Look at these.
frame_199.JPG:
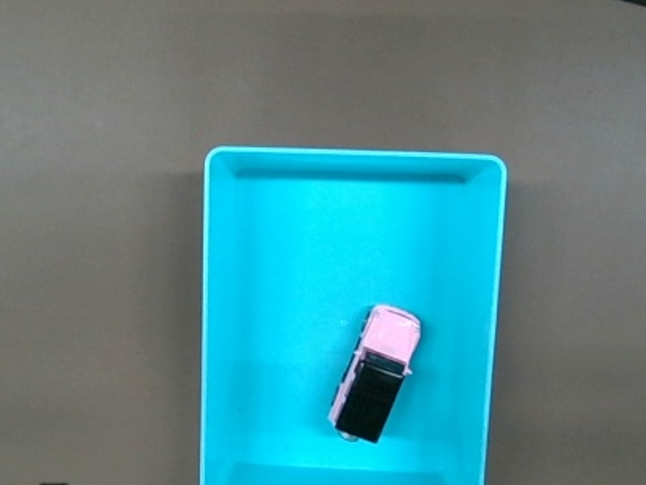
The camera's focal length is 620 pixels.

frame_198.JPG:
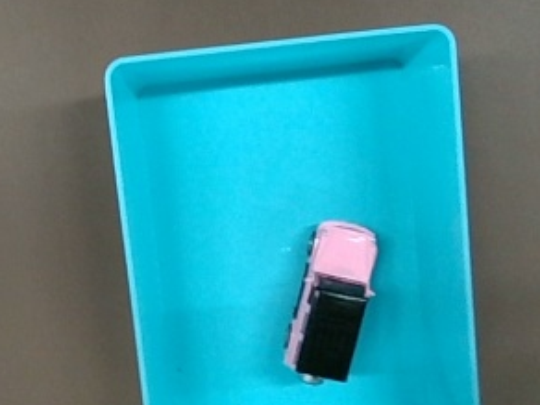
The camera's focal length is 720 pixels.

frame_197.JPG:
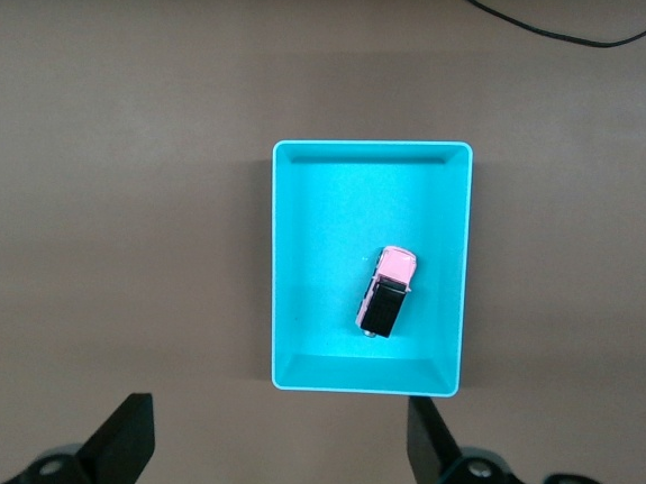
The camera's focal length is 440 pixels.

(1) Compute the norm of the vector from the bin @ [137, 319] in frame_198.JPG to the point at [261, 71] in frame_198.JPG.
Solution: About 218 mm.
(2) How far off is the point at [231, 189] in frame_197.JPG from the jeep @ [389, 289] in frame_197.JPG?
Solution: About 273 mm.
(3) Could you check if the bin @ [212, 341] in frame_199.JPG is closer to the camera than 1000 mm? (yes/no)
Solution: Yes.
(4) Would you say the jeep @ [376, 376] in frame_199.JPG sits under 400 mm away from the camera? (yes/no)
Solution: No.
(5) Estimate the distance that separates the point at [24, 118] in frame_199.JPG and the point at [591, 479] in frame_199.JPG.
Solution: About 666 mm.
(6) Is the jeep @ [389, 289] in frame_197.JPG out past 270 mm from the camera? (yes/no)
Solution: Yes.
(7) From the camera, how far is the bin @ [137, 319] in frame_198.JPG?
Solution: About 507 mm.
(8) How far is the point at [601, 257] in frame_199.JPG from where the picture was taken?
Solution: About 598 mm.
